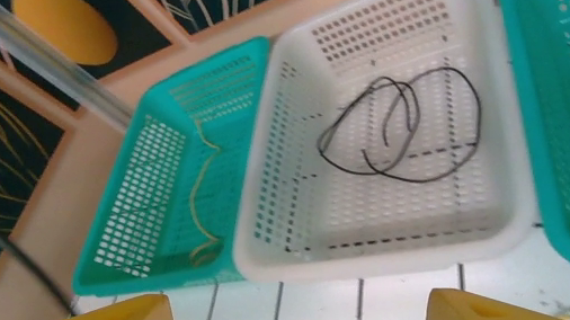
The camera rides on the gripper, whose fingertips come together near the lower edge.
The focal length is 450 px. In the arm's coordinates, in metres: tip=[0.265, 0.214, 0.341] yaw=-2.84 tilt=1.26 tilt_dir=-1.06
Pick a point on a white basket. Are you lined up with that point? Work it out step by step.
White basket: at (315, 221)
Spot straight below the gripper: below the image
Offset right in the image ≈ -0.162 m
Offset up in the image ≈ 0.246 m
Image right, in the arm's axes = (cos(yaw), sin(yaw)) = (cos(-2.84), sin(-2.84)) = (-0.955, -0.297)
Image up, in the arm's axes = (-sin(yaw), cos(yaw)) = (0.297, -0.955)
Move = offset right * image right + offset up * image up = -0.162 * (-0.955, -0.297) + 0.246 * (0.297, -0.955) = (0.228, -0.187) m
Goal = tip + move = (0.265, 0.214) + (0.228, -0.187) = (0.493, 0.027) m
Distance to move = sqrt(0.228^2 + (-0.187)^2) = 0.295 m
Lined up (within 0.02 m)? 0.295 >= 0.02, so no
